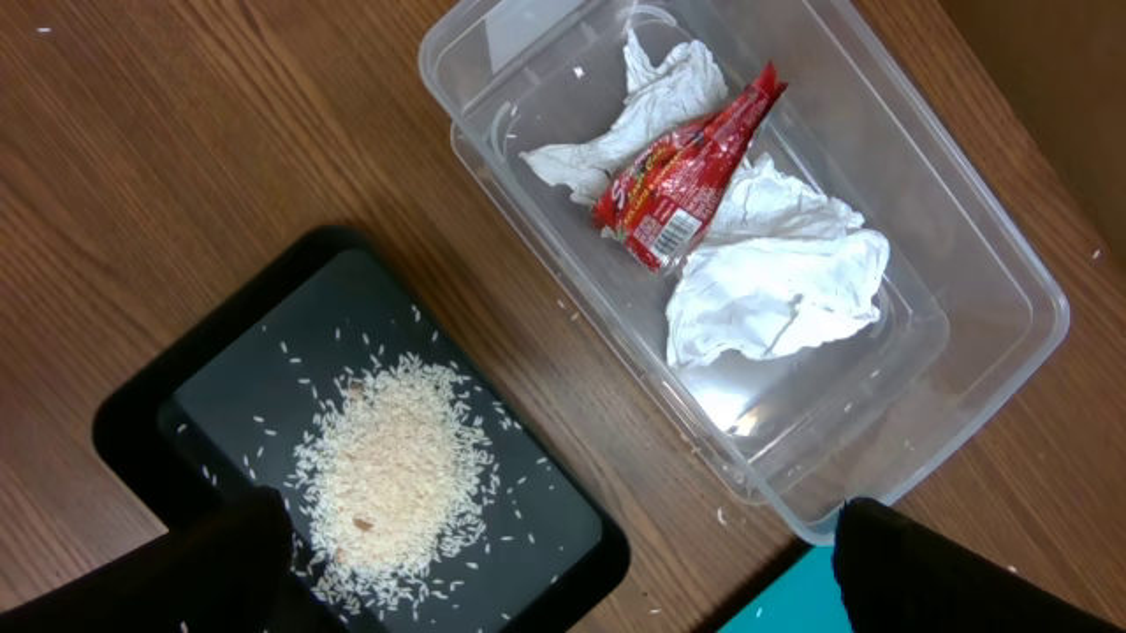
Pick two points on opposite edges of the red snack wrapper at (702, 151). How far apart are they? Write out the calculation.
Actual size ≈ 12.7 cm
Endpoints: (628, 247), (770, 63)
Size in the image = √((770 - 628)² + (247 - 63)²) = 232 px
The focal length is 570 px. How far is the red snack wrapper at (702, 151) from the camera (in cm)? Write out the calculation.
Depth = focal length · actual size / size in the image = 570 · 12.7 / 232 = 31.2 cm
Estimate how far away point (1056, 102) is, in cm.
37.3
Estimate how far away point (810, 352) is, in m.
0.38
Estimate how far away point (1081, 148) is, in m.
0.38
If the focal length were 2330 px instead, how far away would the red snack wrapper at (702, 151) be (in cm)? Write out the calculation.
Depth = focal length · actual size / size in the image = 2330 · 12.7 / 232 = 127.5 cm
